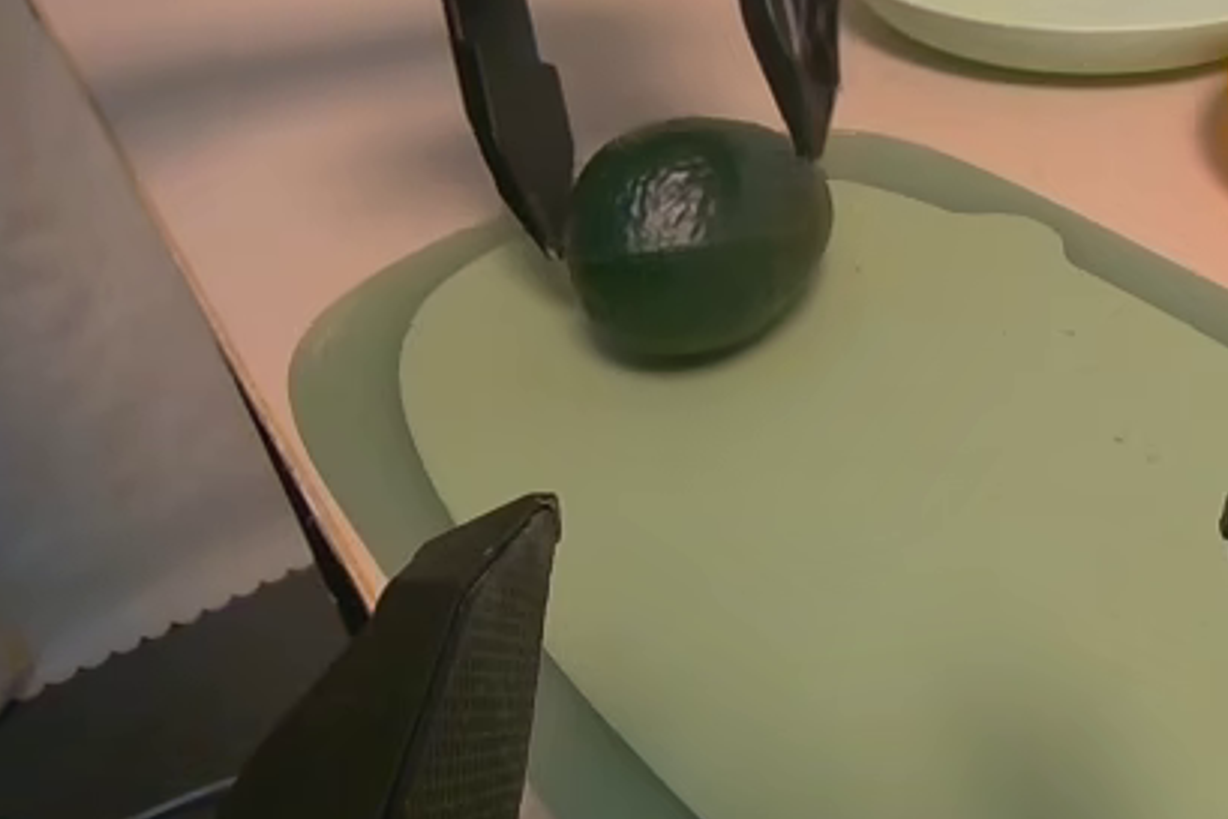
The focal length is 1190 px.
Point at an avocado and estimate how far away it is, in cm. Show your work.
Pixel: (698, 214)
Edge pixels: (565, 238), (827, 238)
Size in pixels = 827 - 565 = 262 px
Real size ≈ 6.5 cm
Distance from the camera = focal length * real size / size in pixels = 1190 * 6.5 / 262 = 29.5 cm
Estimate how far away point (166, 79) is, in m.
0.470
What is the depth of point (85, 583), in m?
1.040
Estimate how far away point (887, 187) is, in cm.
37.8
